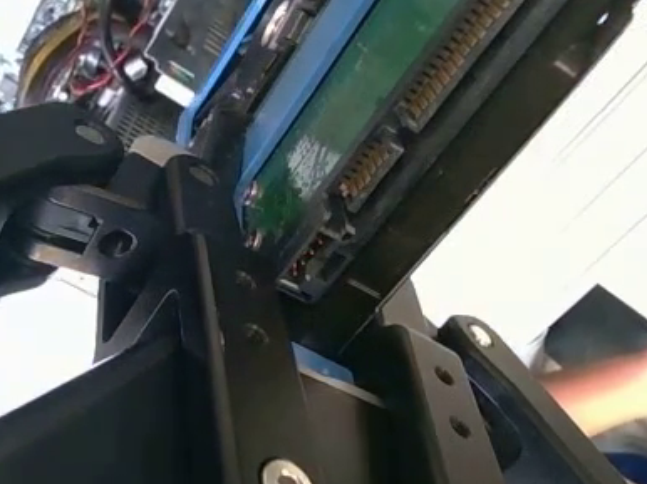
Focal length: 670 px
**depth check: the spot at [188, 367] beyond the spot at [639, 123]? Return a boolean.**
false

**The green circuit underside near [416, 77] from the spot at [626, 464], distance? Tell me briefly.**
~41.2 inches

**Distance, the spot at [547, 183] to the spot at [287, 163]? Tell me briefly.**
Estimated: 16.1 inches.

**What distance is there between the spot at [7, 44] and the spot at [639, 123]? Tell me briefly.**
Looks like 16.4 inches.

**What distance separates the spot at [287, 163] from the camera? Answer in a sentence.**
I'd estimate 4.8 inches.

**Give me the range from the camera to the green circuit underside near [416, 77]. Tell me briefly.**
Looks like 3.9 inches.

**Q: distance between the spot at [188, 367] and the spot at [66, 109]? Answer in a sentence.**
It's about 2.1 inches.

